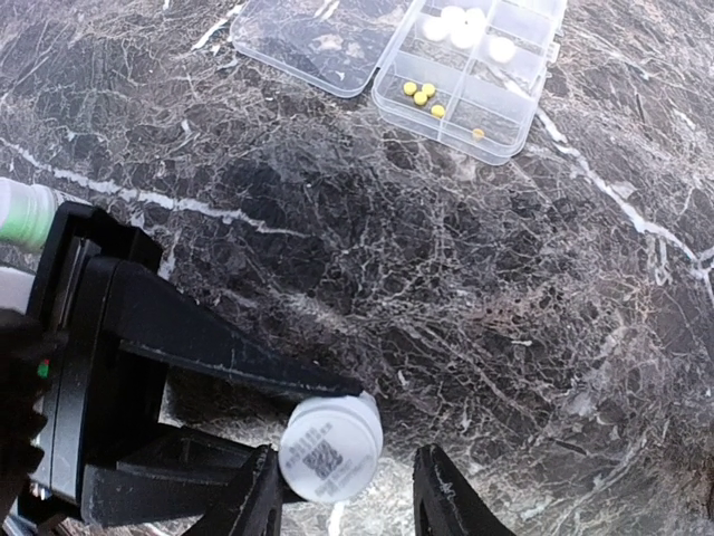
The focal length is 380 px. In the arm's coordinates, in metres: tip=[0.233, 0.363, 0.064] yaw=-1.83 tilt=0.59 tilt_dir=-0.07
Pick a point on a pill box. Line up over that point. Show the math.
Pill box: pixel (486, 69)
Spot straight below the gripper: (347, 463)
Offset right in the picture: about 0.060 m
Offset up in the picture: about 0.149 m
Picture right, in the arm's axes = (cos(yaw), sin(yaw)) = (cos(-1.83), sin(-1.83)) = (-0.256, -0.967)
Picture up, in the arm's axes = (-sin(yaw), cos(yaw)) = (0.967, -0.256)
Move = offset right * picture right + offset up * picture up = 0.060 * (-0.256, -0.967) + 0.149 * (0.967, -0.256) = (0.129, -0.096) m
Goal = tip + move = (0.233, 0.363) + (0.129, -0.096) = (0.362, 0.267) m
Length of the move = sqrt(0.129^2 + (-0.096)^2) = 0.161 m
Lined up before the move (within 0.02 m)? 0.161 >= 0.02, so no
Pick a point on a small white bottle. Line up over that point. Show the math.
Small white bottle: pixel (28, 207)
Spot straight below the gripper: (347, 463)
Offset right in the picture: about -0.142 m
Offset up in the picture: about 0.084 m
Picture right, in the arm's axes = (cos(yaw), sin(yaw)) = (cos(-1.83), sin(-1.83)) = (-0.256, -0.967)
Picture up, in the arm's axes = (-sin(yaw), cos(yaw)) = (0.967, -0.256)
Move = offset right * picture right + offset up * picture up = -0.142 * (-0.256, -0.967) + 0.084 * (0.967, -0.256) = (0.118, 0.116) m
Goal = tip + move = (0.233, 0.363) + (0.118, 0.116) = (0.351, 0.479) m
Length of the move = sqrt(0.118^2 + 0.116^2) = 0.165 m
Lined up before the move (within 0.02 m)? 0.165 >= 0.02, so no
